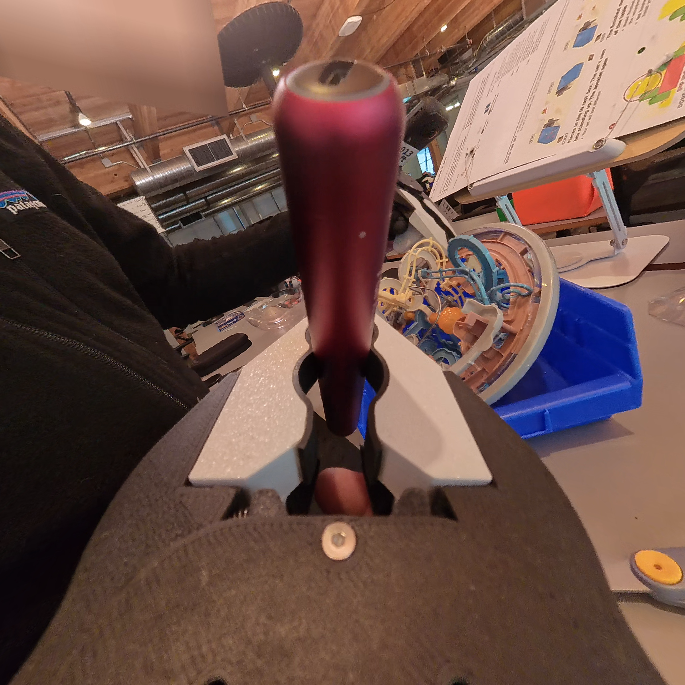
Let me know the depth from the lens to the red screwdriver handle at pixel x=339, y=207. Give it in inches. approx. 2.1 in
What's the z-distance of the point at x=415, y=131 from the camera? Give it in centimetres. approx. 35.1 cm
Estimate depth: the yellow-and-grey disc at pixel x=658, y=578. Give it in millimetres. approx. 146 mm
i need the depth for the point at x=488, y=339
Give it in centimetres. approx. 22.0 cm
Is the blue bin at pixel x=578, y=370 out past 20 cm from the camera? yes
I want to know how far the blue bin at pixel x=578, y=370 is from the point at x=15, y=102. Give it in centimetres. approx. 494.8 cm
